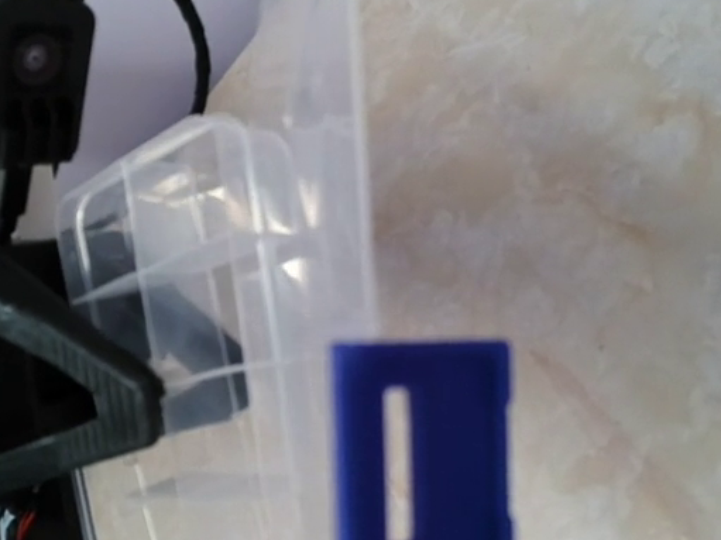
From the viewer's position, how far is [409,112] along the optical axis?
408 mm

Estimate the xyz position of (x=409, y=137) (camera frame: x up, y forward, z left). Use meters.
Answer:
(0.074, 0.398, -0.028)

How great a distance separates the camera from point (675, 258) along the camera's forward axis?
263mm

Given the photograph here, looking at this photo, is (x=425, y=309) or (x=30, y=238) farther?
(x=425, y=309)

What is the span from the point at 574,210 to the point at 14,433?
23.4cm

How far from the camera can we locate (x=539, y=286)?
301mm

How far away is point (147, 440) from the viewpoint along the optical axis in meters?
0.149

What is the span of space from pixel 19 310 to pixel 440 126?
0.886 ft

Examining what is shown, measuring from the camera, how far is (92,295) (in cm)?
18.1

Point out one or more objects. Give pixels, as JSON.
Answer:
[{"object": "latch", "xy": [423, 463]}, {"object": "box", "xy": [199, 236]}]

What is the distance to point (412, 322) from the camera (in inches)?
13.41

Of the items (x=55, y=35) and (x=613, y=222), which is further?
(x=613, y=222)

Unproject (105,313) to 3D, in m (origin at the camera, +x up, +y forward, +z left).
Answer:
(-0.011, 0.178, 0.066)

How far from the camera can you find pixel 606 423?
0.256 metres

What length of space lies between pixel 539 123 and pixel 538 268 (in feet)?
0.254

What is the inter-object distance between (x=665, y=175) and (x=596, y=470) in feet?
0.397

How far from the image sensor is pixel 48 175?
0.218 meters

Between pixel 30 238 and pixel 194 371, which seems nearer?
pixel 194 371
